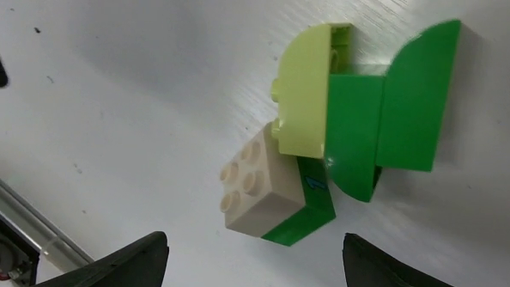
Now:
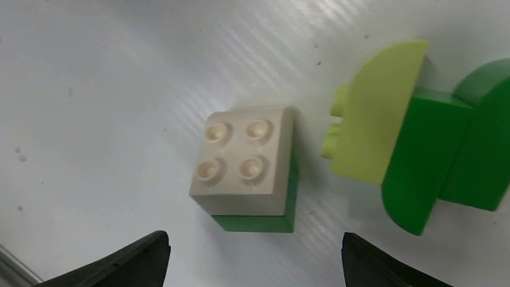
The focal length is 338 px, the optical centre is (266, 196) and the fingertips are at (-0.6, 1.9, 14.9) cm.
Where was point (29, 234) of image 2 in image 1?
[92, 231]
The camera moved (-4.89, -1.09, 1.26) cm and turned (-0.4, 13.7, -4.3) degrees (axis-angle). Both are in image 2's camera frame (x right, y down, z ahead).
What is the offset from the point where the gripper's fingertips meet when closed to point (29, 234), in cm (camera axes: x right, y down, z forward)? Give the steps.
Same point in image 1: (92, 231)
Lens distortion: small
With the camera's turn undone = (92, 231) rotated by (0.4, -13.7, 4.3) degrees = (-30, 216)
Parallax in x = -30 - 29 = -59 px
Pixels from centre = -30 - 266 = -296 px
Depth = (focal length · move right - pixels from centre · move ahead) / parallax = (338 · (-4.89) - (-296) · 1.26) / (-59) = (-1652.82 - (-372.96)) / (-59) = -1279.86 / (-59) = 21.7 cm
Right of the camera ≈ -15.5 cm
Down from the camera ≈ 2.4 cm
Offset = (right, down, depth) - fingertips = (-15.5, 2.4, 21.7) - (-0.6, 1.9, 14.9) = (-14.9, 0.5, 6.8) cm
Between the fingers? no
